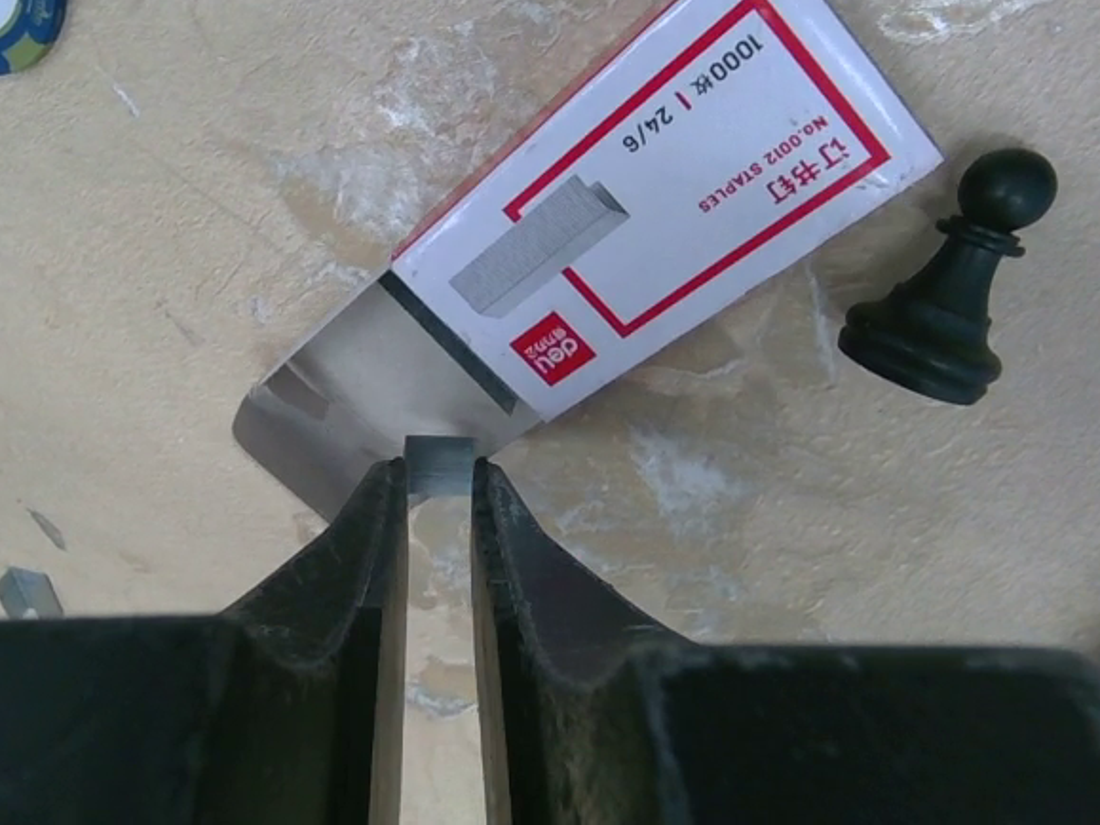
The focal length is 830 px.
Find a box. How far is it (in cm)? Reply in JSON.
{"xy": [732, 139], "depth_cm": 10.5}
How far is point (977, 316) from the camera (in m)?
0.110
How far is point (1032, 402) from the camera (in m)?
0.128
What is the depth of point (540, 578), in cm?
9.2
